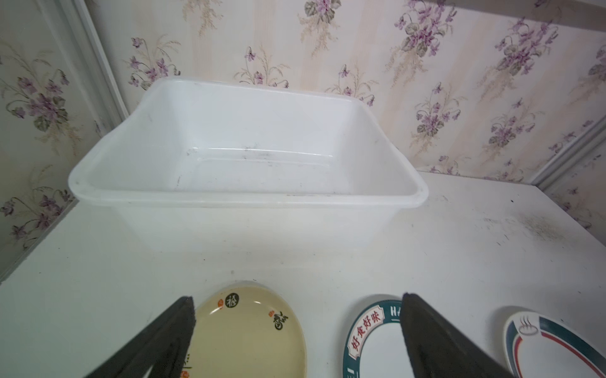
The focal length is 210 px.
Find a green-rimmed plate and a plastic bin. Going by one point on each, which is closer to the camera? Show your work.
Green-rimmed plate: at (546, 351), depth ≈ 30.8 cm
Plastic bin: at (300, 172), depth ≈ 49.9 cm
Compare the depths: 30.8 < 49.9
Answer: green-rimmed plate
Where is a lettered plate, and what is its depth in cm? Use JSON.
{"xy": [247, 339], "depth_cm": 26.1}
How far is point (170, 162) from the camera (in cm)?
41.3
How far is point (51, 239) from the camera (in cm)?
31.0
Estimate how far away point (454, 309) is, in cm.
33.1
